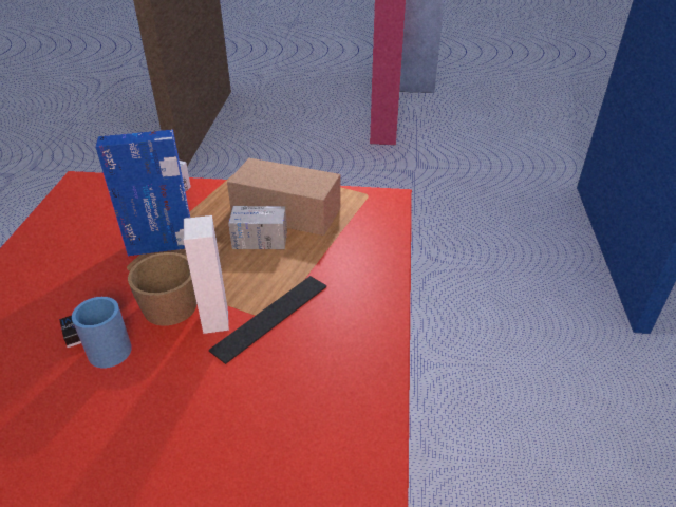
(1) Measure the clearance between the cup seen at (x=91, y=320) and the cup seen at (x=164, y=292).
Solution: 0.029 m
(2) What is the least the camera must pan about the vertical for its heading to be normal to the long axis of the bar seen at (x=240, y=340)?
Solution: 49°
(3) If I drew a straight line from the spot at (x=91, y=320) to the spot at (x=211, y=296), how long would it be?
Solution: 0.148 m
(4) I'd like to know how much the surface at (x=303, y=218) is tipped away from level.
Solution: 90°
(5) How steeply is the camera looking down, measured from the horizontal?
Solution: 39°
